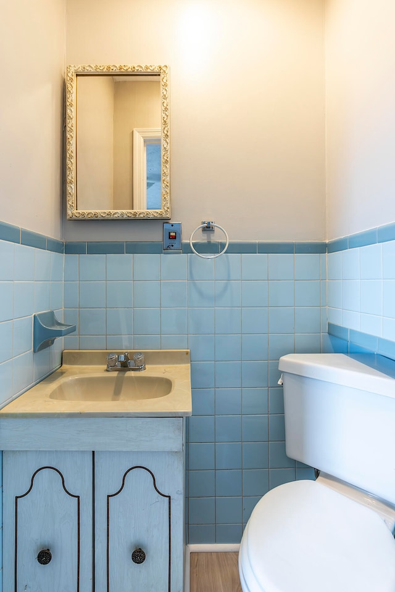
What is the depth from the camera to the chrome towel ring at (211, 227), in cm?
144.5
